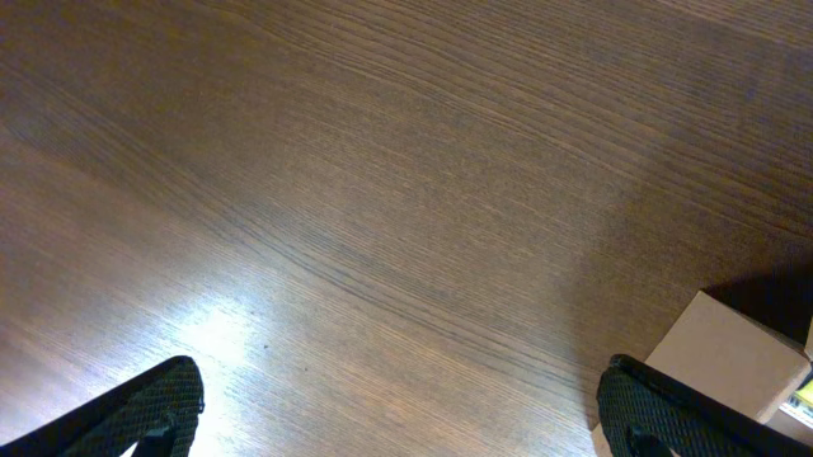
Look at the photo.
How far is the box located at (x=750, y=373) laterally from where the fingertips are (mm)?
Right 171 mm.
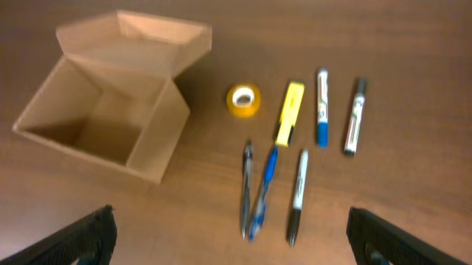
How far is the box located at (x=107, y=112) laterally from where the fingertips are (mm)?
Left 238 mm.
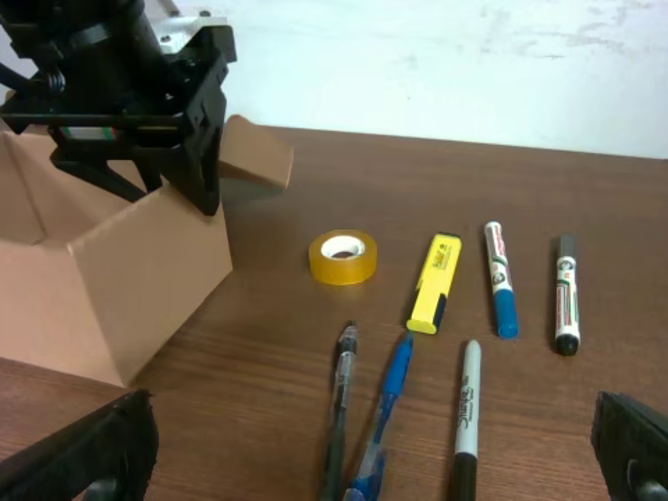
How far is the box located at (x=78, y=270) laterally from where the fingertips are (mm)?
Left 151 mm.
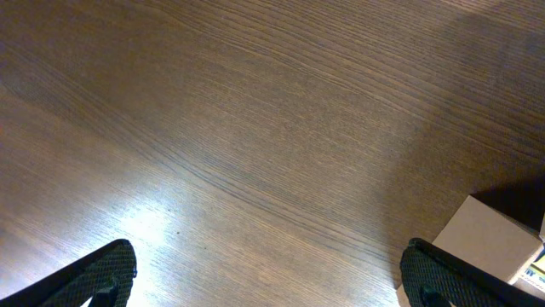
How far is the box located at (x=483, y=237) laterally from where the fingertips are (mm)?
Right 175 mm.
